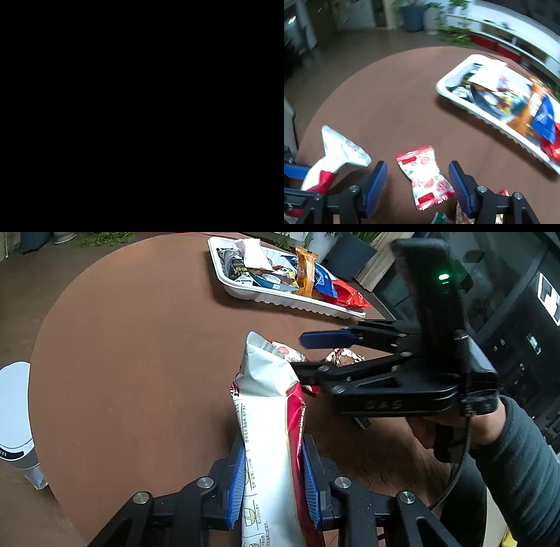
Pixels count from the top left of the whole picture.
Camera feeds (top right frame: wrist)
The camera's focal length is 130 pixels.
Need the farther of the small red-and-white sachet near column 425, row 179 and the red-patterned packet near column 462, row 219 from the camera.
It would be the small red-and-white sachet.
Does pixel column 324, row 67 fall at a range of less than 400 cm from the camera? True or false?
True.
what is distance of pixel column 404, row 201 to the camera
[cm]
Approximately 12.3 cm.
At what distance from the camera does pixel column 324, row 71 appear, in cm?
Around 152.0 cm.
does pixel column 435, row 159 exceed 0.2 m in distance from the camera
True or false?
False.
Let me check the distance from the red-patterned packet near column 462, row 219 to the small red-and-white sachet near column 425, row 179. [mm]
approx 66 mm
